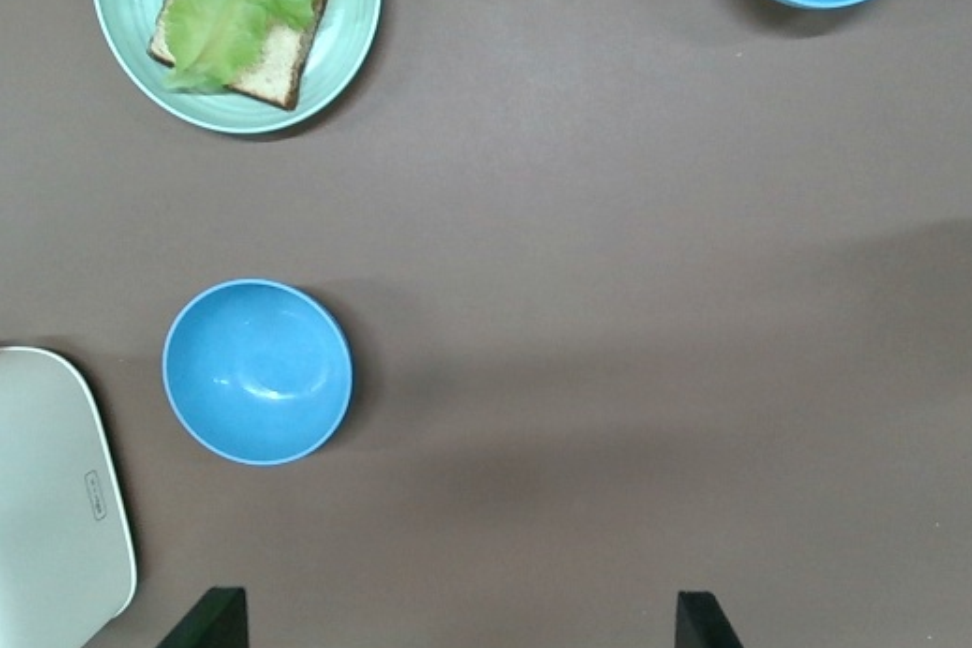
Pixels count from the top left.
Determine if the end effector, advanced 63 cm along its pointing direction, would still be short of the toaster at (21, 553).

no

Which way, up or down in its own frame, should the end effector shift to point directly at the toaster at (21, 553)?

Move down.

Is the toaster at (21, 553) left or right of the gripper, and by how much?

Maybe 30.6 cm to the left.

